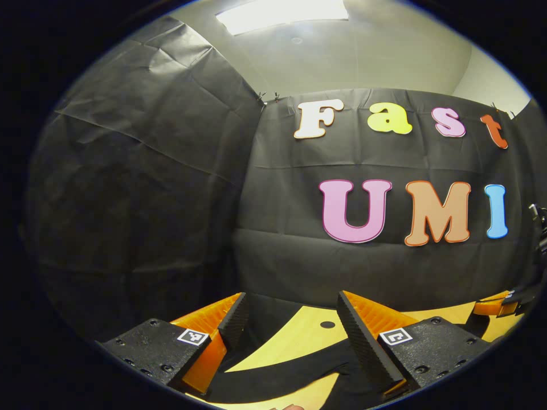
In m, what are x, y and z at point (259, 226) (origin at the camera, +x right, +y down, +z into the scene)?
(-0.071, 0.121, 0.899)

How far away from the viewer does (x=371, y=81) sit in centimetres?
154.8

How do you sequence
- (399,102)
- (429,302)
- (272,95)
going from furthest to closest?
(272,95) > (399,102) > (429,302)

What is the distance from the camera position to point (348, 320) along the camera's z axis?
0.320 feet

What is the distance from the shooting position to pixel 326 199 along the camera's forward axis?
75.2 centimetres

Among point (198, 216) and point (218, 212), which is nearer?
point (198, 216)

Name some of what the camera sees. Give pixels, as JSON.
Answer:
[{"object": "bright ceiling light panel", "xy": [284, 13]}]

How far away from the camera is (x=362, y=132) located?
0.736 meters

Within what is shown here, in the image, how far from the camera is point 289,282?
73.5 cm

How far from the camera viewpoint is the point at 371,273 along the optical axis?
591mm

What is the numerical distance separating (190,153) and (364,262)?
2.670 ft

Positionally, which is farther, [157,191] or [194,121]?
[194,121]

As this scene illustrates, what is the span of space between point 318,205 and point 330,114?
0.599 metres

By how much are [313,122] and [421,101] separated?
67.0 centimetres

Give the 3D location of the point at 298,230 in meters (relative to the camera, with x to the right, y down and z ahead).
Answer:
(0.109, 0.129, 0.793)

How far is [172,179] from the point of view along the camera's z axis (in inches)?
20.72

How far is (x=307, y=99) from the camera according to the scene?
975mm

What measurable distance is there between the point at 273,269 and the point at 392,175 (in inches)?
27.77
